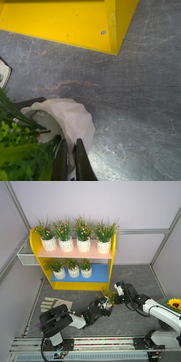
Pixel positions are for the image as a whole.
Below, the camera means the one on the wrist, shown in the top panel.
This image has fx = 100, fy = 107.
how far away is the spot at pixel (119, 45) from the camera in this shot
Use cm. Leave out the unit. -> 21.1
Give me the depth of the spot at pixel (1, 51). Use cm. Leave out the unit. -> 32.4
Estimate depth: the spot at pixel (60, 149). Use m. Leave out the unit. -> 0.076
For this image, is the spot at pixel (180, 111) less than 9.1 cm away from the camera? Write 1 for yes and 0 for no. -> 0
